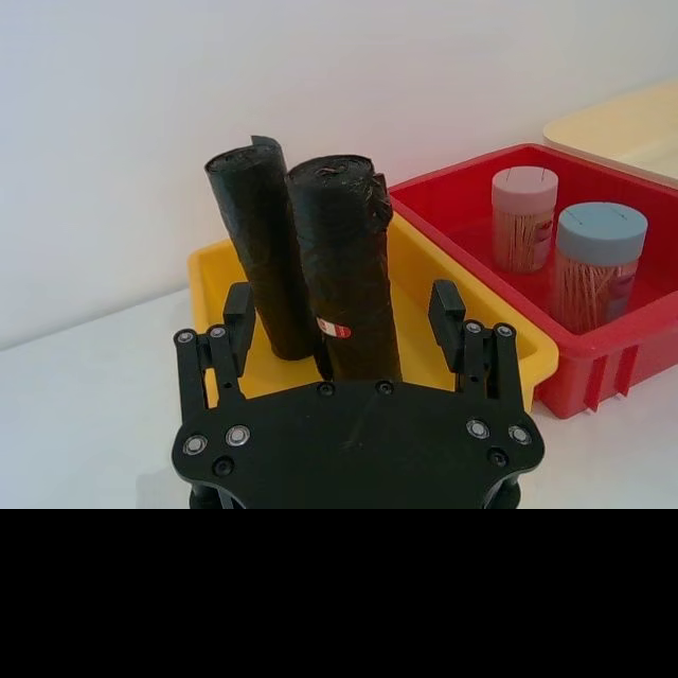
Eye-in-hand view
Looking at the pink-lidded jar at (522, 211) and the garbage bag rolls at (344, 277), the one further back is the pink-lidded jar.
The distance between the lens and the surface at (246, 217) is 25.6 cm.
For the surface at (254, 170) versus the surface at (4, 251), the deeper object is the surface at (4, 251).
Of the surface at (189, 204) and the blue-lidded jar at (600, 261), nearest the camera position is the blue-lidded jar at (600, 261).
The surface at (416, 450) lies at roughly 9.6 cm from the camera.
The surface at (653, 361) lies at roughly 24.9 cm from the camera.
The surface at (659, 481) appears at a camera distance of 21.3 cm.
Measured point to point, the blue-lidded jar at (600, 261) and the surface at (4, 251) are 49.5 cm apart.
